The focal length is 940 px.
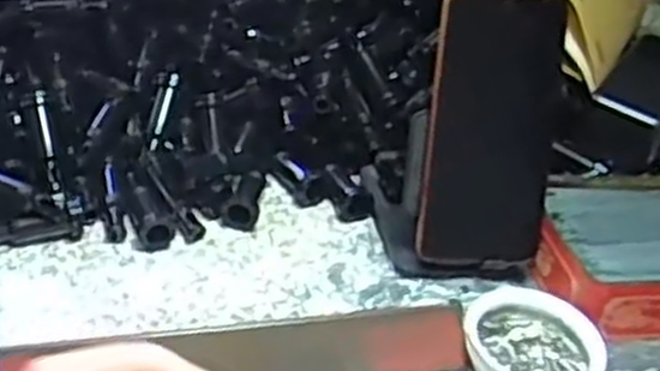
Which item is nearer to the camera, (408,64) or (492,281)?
(492,281)

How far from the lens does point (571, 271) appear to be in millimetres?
592

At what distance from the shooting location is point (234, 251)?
615 millimetres

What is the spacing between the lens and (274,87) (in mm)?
677

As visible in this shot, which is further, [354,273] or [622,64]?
[622,64]

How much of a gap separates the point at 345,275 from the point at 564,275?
132 millimetres

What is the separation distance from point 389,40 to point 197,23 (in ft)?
0.496

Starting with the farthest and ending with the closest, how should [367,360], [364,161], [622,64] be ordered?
[622,64] > [364,161] > [367,360]

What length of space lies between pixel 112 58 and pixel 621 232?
0.368m

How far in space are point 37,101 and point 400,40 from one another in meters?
0.288

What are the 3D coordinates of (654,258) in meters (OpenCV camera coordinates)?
(0.198, 0.044, 0.622)

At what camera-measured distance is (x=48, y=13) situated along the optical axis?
0.638 m

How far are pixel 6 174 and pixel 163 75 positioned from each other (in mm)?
136

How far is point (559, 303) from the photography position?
1.929 ft

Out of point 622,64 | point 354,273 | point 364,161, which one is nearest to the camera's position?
point 354,273

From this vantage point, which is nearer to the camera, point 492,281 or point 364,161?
point 492,281

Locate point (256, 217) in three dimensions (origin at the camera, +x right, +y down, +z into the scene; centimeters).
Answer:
(-5.0, 2.1, 62.7)

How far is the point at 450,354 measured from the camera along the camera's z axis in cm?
57.3

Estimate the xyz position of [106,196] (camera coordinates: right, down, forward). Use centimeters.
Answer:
(-14.9, 0.8, 61.3)

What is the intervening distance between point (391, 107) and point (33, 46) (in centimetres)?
26.7

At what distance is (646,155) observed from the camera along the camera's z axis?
727 millimetres

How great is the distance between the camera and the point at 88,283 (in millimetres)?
572

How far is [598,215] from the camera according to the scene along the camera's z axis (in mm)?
643
